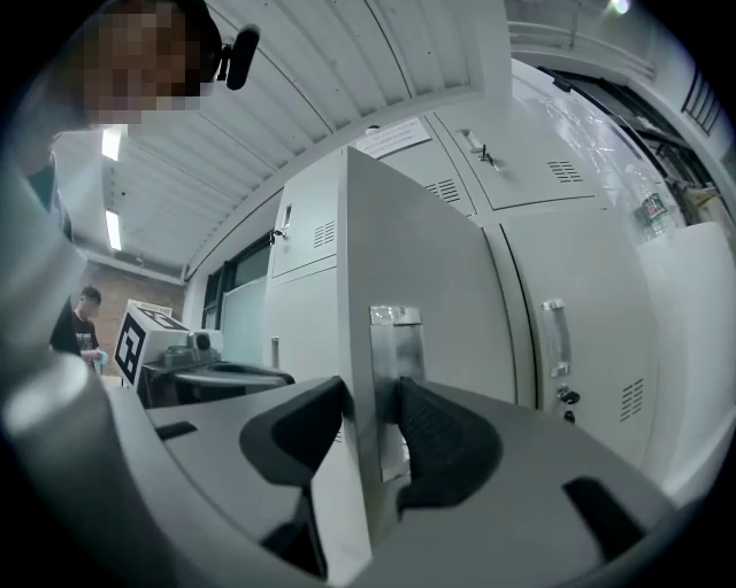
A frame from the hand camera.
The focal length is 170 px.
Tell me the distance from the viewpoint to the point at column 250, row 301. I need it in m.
About 2.031 m.
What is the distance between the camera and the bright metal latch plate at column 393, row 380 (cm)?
About 9.9 cm.
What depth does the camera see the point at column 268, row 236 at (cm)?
About 211.8 cm.
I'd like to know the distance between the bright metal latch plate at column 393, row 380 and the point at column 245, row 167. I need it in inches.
About 91.4 in.
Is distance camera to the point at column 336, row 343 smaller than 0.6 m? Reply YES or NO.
YES.
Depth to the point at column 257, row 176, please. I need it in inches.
About 59.6 in.
